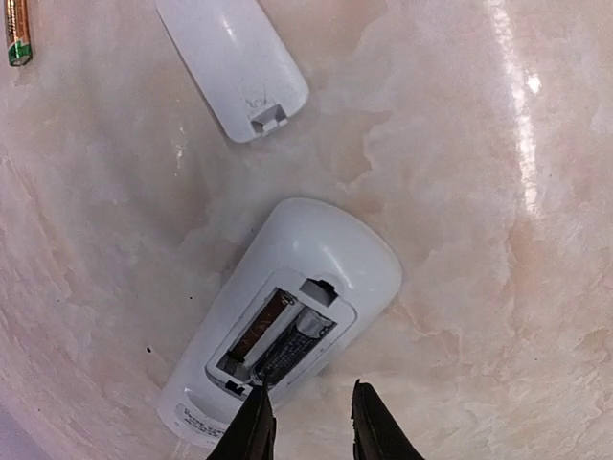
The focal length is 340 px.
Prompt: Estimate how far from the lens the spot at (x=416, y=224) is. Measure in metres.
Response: Roughly 0.103 m

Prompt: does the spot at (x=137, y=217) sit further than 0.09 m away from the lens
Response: Yes

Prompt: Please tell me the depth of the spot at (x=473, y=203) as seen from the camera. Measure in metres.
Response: Roughly 0.097 m

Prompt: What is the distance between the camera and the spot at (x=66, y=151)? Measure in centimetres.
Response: Roughly 11.0 cm

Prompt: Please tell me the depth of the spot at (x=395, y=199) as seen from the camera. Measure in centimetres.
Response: Roughly 10.1 cm

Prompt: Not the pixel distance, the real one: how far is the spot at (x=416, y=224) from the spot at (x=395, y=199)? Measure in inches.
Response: Roughly 0.4 in

